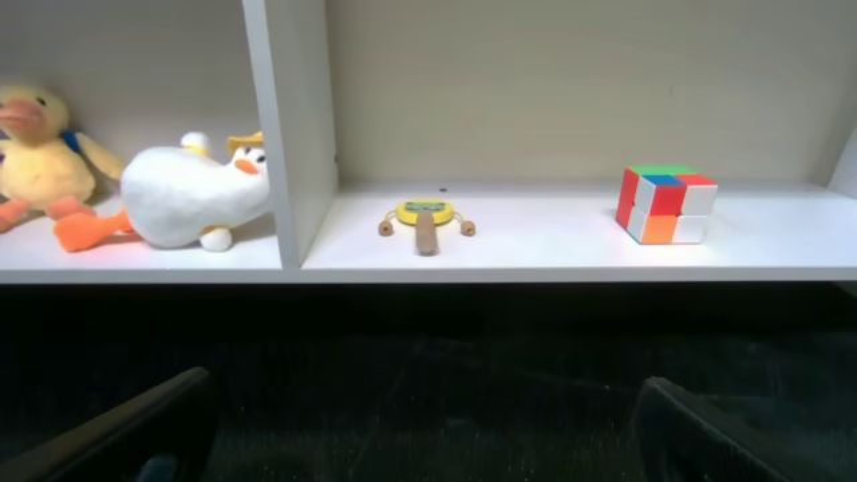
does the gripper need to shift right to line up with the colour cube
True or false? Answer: True.
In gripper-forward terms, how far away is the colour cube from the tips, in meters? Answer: 0.241 m.
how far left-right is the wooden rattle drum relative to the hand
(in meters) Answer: 0.010 m to the left.
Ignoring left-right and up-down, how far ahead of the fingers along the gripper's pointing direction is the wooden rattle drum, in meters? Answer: 0.272 m.
